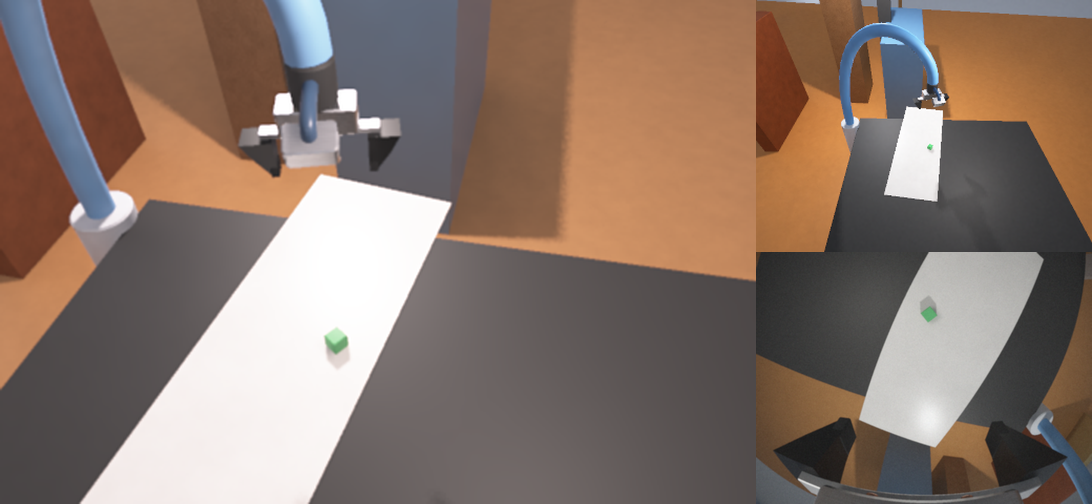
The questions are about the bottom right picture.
how far is the cube at x=928, y=314 away from the gripper tips
In centimeters, please. Reply in plain English.
Answer:
Distance from the claw tips to the cube at x=928, y=314 is estimated at 19.8 cm.
